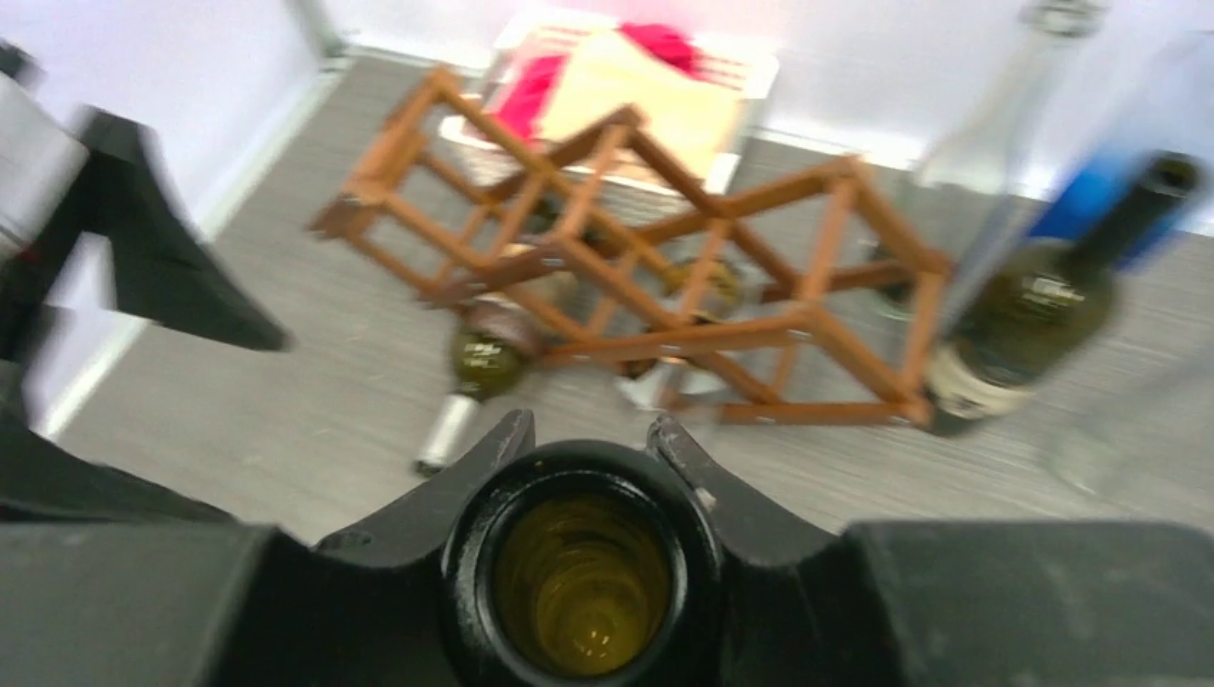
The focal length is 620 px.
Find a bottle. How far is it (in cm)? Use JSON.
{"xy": [1042, 304], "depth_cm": 36.5}
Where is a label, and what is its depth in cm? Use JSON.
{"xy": [971, 400], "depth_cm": 45.7}
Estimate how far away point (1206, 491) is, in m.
0.492
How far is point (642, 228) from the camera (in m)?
0.538
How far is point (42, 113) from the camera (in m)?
0.164
